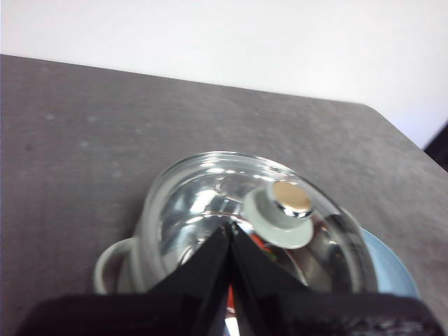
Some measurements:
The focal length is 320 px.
The spot at (83, 280) is at a depth of 35.7 cm.
Of the lid at (203, 203) and the spot at (409, 79), the one in front from the camera's view is the lid at (203, 203).
Given the spot at (333, 259) and the spot at (135, 161), the farther one from the lens is the spot at (135, 161).
The scene depth at the spot at (345, 285) is 33.8 cm.
